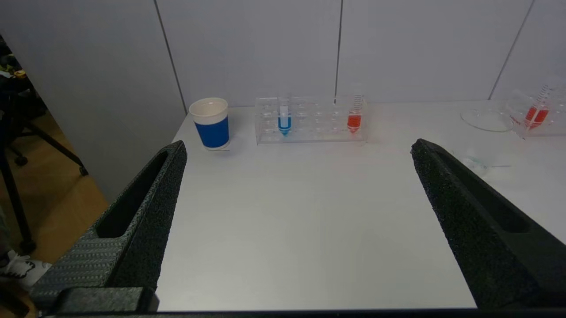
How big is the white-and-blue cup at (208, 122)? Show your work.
Physical size: about 11.0 cm
Edge pixels: (207, 98), (210, 149)
Size in pixels = sqrt((210 - 207)^2 + (149 - 98)^2) = 51 px
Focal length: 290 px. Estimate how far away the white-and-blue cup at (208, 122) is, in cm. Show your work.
Depth = focal length * physical size / size in pixels = 290 * 11.0 / 51 = 62.5 cm
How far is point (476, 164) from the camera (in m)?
0.521
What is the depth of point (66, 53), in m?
0.716
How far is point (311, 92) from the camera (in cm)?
73.2
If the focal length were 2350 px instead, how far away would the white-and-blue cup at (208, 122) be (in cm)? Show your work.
Depth = focal length * physical size / size in pixels = 2350 * 11.0 / 51 = 506.9 cm
